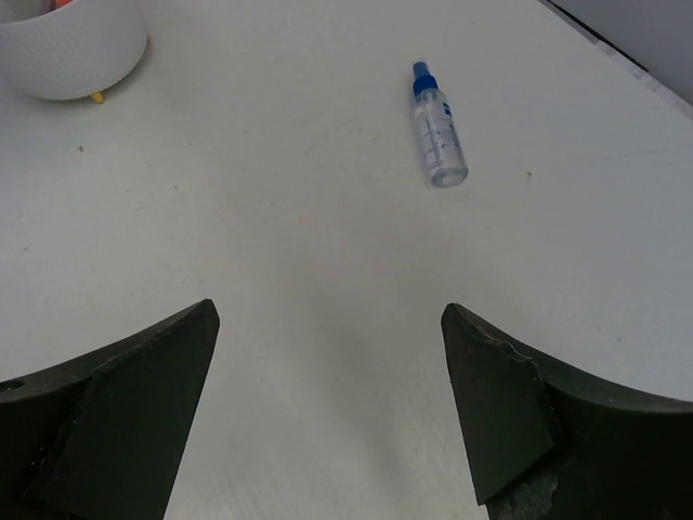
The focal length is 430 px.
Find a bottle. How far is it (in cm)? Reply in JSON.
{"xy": [446, 165], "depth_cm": 34.4}
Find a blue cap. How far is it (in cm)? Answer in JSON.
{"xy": [425, 81], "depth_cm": 38.5}
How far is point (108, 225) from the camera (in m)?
0.358
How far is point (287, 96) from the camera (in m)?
0.411
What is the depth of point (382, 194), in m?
0.366
